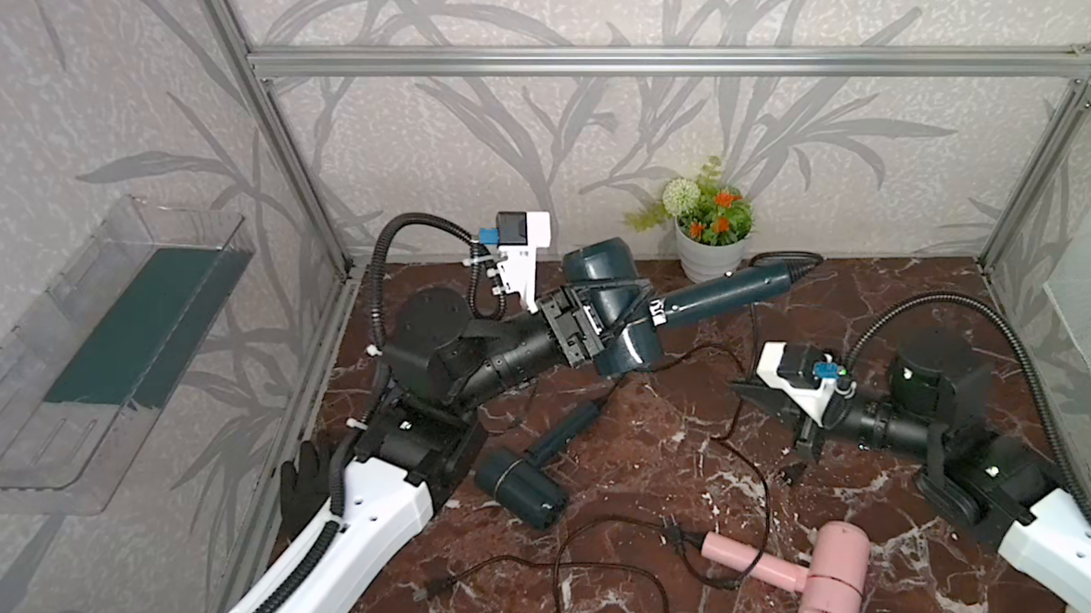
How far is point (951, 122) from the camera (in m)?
1.070
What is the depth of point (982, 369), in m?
0.526
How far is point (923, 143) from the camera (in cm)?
110.1
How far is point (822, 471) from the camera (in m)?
0.973
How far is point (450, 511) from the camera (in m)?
0.931
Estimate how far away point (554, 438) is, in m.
0.966
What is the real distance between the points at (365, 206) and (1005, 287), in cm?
114.9
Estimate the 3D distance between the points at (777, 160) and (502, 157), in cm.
45.2
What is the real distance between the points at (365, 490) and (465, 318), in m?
0.146
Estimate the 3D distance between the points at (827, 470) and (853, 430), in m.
0.391
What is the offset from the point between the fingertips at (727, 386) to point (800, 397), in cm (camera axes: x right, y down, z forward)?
4.9, 0.0, -9.9
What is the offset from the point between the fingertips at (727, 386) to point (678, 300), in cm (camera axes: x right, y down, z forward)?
-5.2, -8.4, -5.3
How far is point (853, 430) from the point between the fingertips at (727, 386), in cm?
13.1
